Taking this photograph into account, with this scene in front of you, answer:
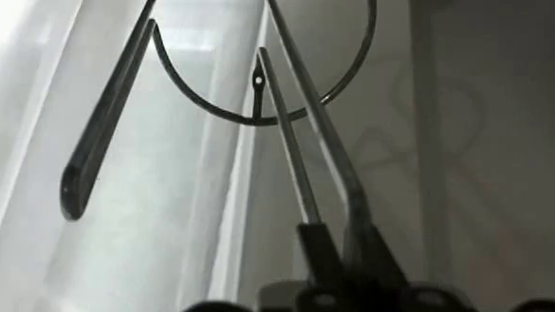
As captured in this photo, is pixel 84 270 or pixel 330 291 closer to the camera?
pixel 330 291

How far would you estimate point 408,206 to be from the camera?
60.1 cm

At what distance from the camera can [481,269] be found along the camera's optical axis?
0.57m

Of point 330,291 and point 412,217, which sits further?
point 412,217

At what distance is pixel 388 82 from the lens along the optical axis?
2.233 feet

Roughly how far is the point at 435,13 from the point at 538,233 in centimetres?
26.3

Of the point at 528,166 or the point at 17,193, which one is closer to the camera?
the point at 17,193

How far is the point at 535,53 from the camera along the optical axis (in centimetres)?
71.1

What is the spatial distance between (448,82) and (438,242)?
0.18 meters

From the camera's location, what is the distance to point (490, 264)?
0.57 metres

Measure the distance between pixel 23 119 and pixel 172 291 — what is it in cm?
21.5

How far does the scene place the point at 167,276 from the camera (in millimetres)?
502

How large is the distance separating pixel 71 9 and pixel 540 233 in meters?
0.48

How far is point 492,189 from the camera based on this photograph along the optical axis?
61.8 centimetres

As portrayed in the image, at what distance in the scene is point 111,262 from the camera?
0.51 meters

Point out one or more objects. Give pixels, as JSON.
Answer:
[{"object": "stand", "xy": [309, 86]}]

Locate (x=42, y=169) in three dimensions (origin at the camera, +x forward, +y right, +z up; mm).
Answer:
(554, -192, -11)

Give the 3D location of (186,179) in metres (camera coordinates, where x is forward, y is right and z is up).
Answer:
(0.553, -0.073, -0.019)
